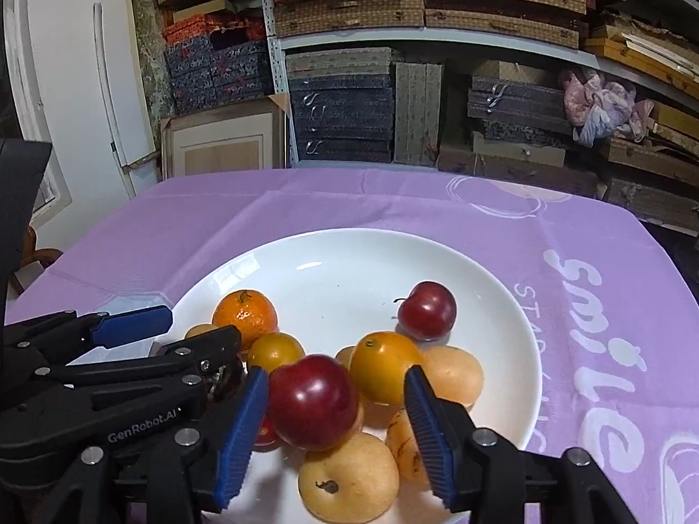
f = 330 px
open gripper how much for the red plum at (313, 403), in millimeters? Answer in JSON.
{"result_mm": 40}

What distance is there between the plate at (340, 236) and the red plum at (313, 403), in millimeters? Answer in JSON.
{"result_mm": 194}

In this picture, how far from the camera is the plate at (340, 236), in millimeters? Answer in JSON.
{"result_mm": 293}

